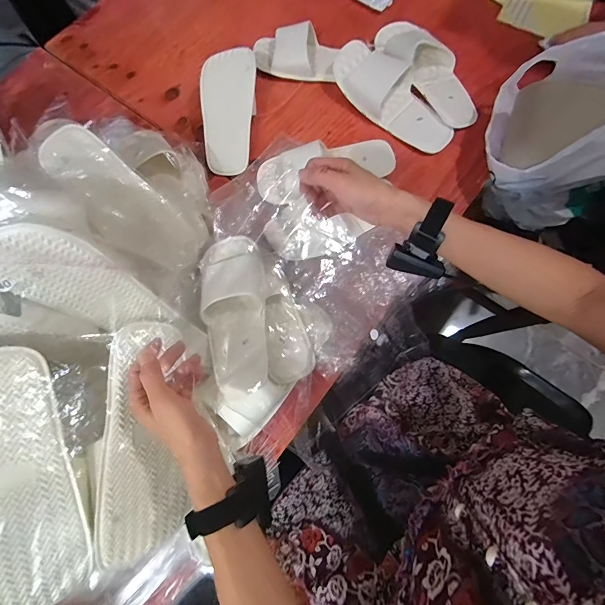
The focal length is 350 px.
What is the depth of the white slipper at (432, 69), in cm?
68.0
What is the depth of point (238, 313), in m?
0.470
